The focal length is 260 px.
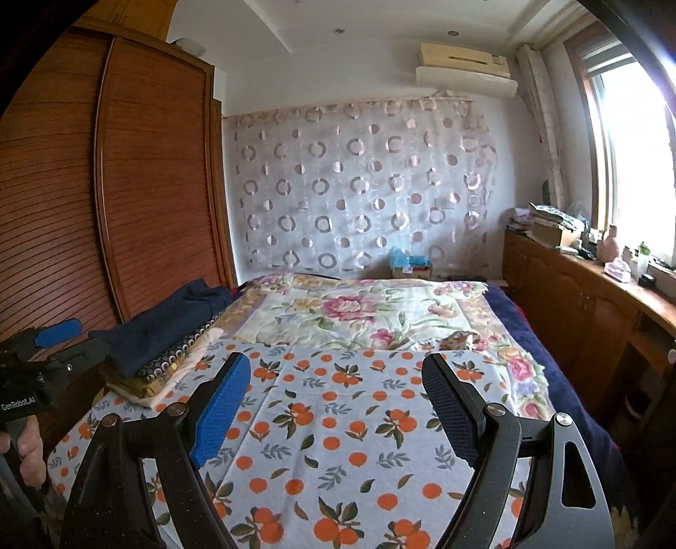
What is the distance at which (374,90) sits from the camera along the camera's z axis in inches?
61.54

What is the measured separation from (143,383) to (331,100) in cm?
209.3

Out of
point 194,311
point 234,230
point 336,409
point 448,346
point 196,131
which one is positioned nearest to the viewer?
point 336,409

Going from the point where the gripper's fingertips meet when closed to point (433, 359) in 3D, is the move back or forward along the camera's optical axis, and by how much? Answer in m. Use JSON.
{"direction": "back", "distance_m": 0.027}

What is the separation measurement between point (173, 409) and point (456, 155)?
6.925 ft

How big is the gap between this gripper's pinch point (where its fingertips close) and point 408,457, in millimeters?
197

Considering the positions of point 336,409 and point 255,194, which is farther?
point 255,194

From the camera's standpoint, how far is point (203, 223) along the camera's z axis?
1.140 m

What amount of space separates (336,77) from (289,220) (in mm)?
1251

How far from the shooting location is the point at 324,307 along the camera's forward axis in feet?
3.890

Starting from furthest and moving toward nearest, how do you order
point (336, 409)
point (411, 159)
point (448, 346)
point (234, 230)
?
point (234, 230) → point (411, 159) → point (448, 346) → point (336, 409)

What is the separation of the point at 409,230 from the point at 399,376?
172.6cm

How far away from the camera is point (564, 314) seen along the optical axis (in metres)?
1.063

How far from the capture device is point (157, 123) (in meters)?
0.717

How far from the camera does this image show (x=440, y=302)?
116.3cm

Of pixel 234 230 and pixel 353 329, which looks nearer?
pixel 353 329

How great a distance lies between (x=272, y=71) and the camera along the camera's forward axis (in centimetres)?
157.6

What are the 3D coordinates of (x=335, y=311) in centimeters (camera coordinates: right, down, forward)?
(-2.0, 9.9, 114.1)

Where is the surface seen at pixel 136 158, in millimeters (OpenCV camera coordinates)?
(-754, -482, 663)

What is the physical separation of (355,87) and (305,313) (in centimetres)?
171.8

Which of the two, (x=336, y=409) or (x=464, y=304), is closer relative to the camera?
(x=336, y=409)

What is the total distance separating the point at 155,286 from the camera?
2.783 ft

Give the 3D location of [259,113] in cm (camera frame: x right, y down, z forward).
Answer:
(-65.7, -143.8, 173.3)

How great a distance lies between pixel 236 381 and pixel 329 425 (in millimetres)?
238

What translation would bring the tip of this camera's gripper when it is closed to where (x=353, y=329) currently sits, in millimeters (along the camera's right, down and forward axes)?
(51, 117, 858)

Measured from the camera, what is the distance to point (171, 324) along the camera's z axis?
357 mm

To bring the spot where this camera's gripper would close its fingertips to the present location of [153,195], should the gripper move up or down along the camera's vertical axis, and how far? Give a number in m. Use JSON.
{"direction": "up", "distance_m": 0.402}
